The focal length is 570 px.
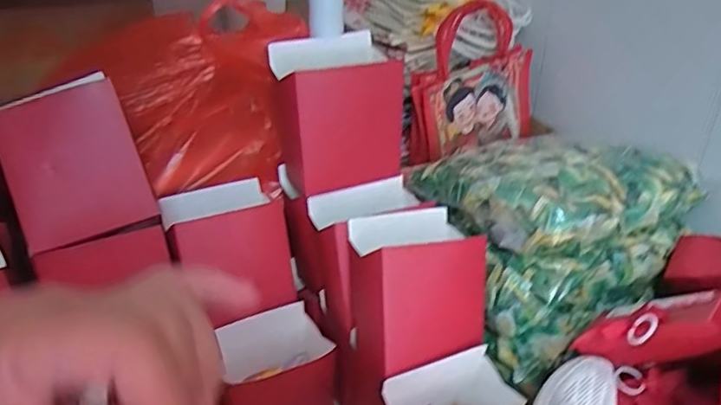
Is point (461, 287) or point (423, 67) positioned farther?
point (423, 67)

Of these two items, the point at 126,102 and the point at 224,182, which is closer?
the point at 126,102

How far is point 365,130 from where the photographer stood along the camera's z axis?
2.466 feet

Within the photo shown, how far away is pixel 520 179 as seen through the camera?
829mm

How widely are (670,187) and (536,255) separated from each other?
0.25 meters

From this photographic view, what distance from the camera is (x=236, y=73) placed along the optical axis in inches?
30.86

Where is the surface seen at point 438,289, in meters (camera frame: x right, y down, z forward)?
(0.098, 0.110, 0.716)

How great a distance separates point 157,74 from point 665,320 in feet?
2.22

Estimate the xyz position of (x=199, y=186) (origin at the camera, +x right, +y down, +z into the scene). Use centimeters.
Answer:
(-23.8, -2.4, 83.8)

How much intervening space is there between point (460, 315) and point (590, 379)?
16.8 cm

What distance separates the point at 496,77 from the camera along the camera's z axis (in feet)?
3.52

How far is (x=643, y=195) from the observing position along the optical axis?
2.748ft

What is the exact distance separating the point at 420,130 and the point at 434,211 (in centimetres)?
30.5

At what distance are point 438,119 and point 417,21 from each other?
19.1 centimetres

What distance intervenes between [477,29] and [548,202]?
460mm

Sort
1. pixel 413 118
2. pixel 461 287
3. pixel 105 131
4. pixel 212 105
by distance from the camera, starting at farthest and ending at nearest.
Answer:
pixel 413 118
pixel 212 105
pixel 461 287
pixel 105 131

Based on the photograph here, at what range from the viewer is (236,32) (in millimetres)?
710

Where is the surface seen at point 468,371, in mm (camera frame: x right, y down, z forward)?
(147, 230, 770)

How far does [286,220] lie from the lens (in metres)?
0.83

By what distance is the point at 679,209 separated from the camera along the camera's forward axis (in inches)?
34.44

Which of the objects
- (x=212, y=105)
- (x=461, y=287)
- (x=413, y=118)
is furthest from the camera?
(x=413, y=118)

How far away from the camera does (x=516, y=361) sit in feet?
2.68
